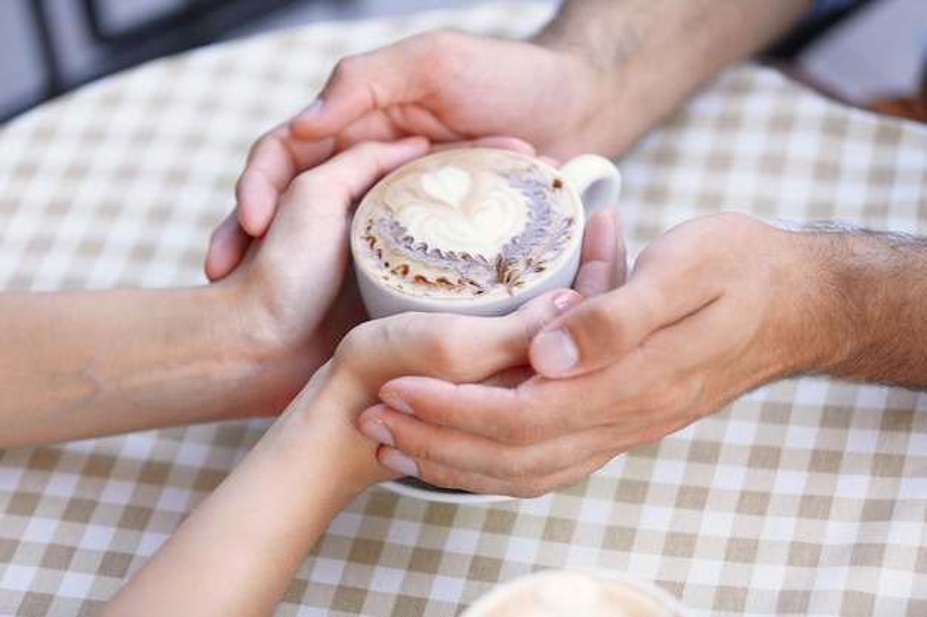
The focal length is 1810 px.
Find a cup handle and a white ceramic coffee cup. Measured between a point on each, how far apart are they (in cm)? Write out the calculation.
Cup handle: pixel (594, 181), depth ≈ 74.1 cm
White ceramic coffee cup: pixel (464, 228), depth ≈ 70.4 cm
Gap across the image ≈ 5.7 cm
Depth gap = 74.1 - 70.4 = 3.7 cm
Straight-line distance = √(gap across the image² + depth gap²) = √(5.7² + 3.7²) = 6.8 cm
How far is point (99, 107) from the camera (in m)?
0.897
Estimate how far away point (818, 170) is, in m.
0.830
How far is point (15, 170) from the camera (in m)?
0.869
